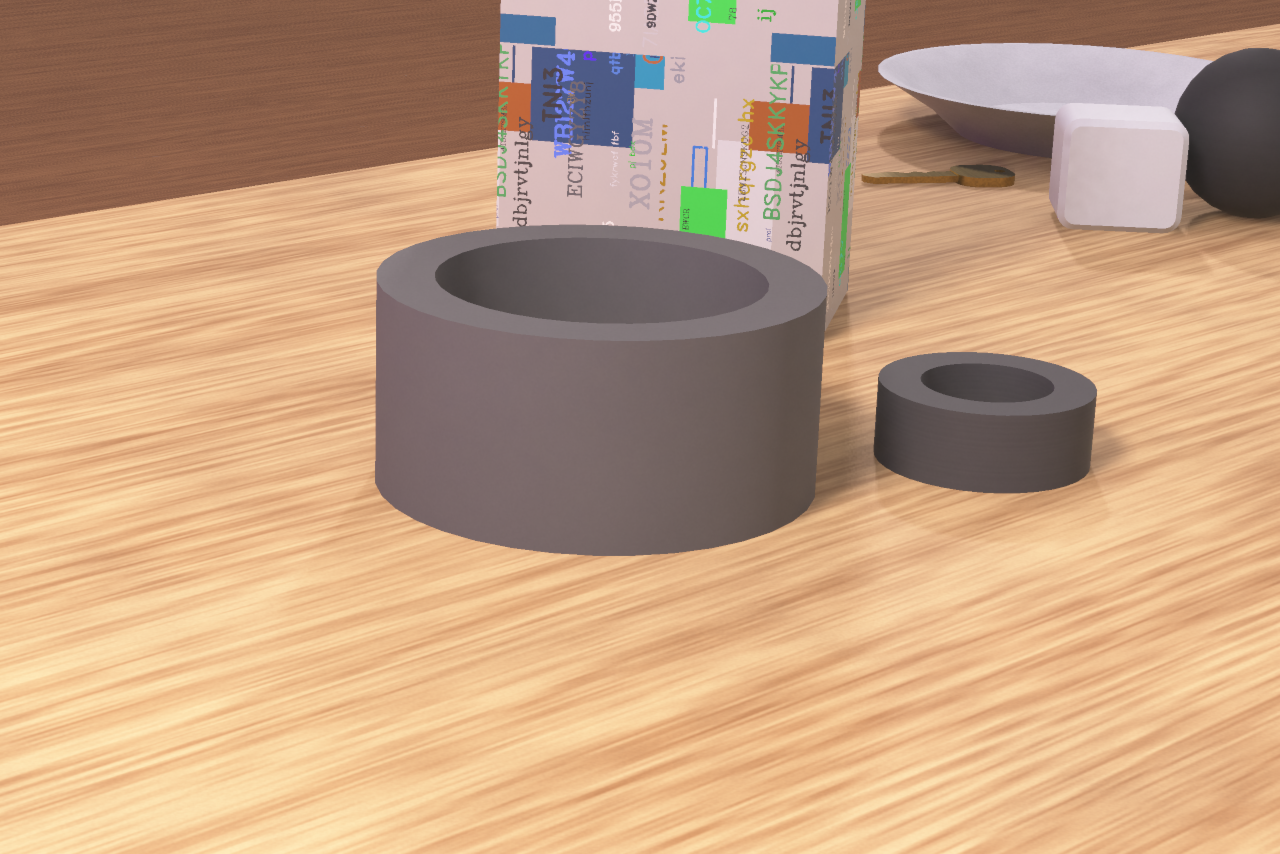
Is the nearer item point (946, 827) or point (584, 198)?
point (946, 827)

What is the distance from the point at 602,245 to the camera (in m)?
0.644

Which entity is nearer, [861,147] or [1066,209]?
[1066,209]

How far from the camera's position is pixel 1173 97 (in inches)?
41.62

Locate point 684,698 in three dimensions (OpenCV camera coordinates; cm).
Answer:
(0.8, 5.1, 50.3)

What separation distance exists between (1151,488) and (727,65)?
0.562 ft

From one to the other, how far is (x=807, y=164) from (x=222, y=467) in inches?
7.53

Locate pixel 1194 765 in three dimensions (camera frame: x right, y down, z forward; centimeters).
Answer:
(10.0, 6.1, 48.3)

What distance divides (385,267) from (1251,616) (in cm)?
20.7

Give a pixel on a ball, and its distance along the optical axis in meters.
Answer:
[1235, 132], 0.872 meters

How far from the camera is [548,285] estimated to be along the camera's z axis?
25.40 inches

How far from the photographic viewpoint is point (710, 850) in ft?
1.457

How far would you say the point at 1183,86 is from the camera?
1.060 meters

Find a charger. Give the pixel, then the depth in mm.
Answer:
[1118, 168], 869 mm

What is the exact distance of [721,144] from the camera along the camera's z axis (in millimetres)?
723

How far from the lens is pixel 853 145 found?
0.769 m

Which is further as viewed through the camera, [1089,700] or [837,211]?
[837,211]

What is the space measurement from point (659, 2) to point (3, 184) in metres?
2.914

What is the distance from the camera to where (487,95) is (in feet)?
13.770
